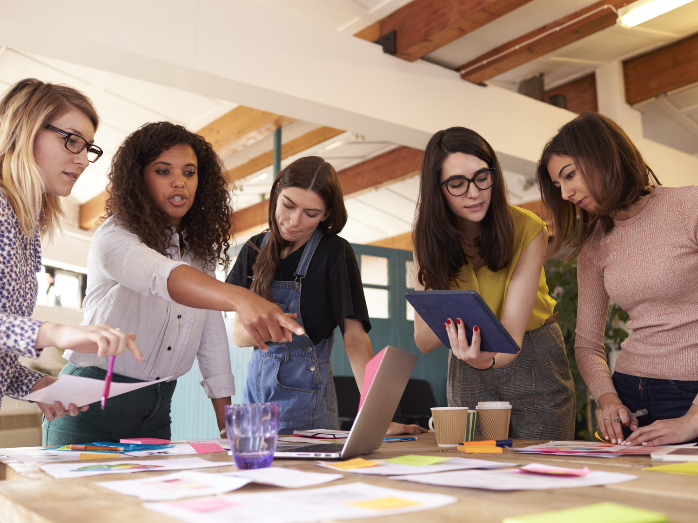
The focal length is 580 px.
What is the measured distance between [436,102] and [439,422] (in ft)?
11.1

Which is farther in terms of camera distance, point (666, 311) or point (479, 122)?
point (479, 122)

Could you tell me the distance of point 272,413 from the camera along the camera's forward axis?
2.97 ft

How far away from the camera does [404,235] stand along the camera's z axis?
8.58m

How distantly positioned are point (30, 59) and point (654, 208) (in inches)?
191

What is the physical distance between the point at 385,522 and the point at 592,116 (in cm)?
140

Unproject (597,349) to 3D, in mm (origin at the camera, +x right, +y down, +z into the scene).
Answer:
(707, 250, 1648)

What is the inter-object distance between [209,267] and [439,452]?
1022mm

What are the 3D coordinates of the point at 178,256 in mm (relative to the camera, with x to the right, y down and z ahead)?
(-514, -14, 1760)

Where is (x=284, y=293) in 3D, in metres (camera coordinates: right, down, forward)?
(-0.21, 0.10, 1.88)

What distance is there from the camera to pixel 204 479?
30.0 inches

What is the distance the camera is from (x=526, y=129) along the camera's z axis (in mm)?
4782

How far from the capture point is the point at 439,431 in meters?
1.28

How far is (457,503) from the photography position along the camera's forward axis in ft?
2.00

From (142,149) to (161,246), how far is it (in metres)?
0.32

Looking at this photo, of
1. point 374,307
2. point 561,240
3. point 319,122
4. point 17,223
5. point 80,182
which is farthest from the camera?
point 80,182

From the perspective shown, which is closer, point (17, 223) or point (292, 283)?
point (17, 223)

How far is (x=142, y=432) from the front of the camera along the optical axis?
1525mm

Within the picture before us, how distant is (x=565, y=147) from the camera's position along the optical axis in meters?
1.62

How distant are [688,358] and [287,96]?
2.72m

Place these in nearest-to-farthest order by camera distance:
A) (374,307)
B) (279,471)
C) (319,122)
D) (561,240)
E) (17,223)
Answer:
(279,471), (17,223), (561,240), (319,122), (374,307)

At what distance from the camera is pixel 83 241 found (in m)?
7.65
